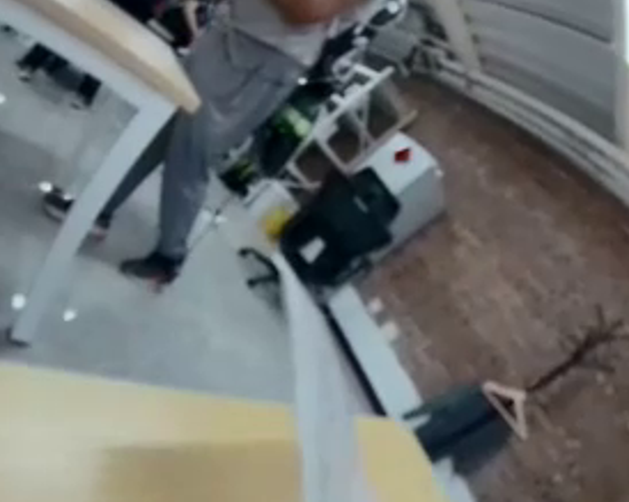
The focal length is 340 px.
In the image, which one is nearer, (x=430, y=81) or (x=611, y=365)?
(x=611, y=365)

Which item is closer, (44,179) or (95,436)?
(95,436)

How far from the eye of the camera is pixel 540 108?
2.642m

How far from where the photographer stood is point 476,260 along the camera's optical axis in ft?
8.911

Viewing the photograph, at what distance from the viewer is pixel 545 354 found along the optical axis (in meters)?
2.041

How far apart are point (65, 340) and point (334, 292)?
2.611 metres

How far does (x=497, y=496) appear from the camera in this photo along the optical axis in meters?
1.664

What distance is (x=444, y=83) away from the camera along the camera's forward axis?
12.830ft

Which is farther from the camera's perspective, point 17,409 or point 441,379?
point 441,379

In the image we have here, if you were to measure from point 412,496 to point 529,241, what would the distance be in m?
2.820

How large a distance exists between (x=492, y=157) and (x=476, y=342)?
180.7 cm

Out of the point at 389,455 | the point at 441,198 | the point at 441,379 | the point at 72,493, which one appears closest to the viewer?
the point at 72,493

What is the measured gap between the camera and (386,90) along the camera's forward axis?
3716mm

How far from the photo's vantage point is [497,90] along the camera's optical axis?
3.057 metres

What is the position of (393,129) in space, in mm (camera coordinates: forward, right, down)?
(3961, 845, -1369)

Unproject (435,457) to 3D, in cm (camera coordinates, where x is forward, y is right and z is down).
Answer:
(186.9, 80.4, 128.8)

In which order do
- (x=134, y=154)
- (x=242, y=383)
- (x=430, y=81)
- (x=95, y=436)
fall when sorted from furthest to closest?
(x=430, y=81) → (x=242, y=383) → (x=134, y=154) → (x=95, y=436)

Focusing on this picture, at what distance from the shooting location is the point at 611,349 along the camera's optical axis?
1.807 meters

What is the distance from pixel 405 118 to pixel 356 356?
2727 millimetres

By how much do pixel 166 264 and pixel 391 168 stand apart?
1.960 meters

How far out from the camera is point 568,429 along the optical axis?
167.9 cm

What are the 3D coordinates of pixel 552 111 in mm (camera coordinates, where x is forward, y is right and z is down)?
(2567, 1824, -1251)

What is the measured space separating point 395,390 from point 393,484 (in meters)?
2.487
